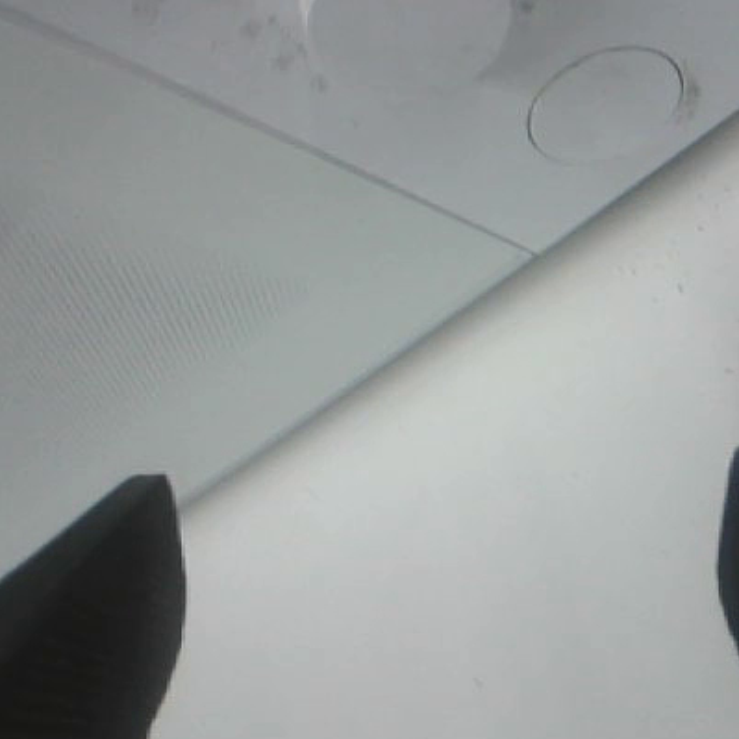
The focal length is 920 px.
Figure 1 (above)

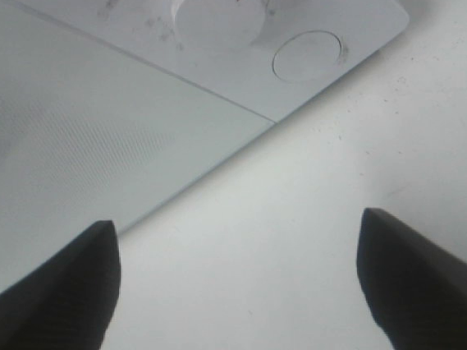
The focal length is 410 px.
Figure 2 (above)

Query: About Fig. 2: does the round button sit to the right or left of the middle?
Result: right
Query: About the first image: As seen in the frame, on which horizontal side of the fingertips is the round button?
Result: right
